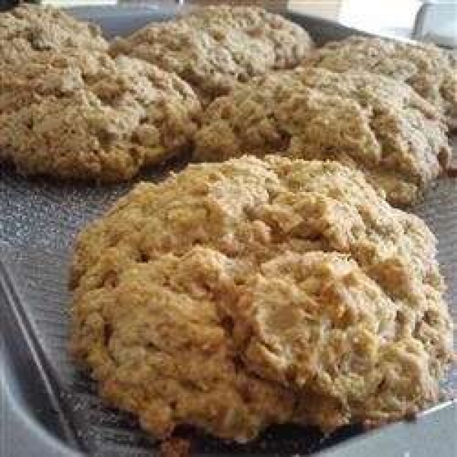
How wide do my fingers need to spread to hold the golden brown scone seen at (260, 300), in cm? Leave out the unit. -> 9.0
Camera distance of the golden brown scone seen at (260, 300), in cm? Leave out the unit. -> 33.4
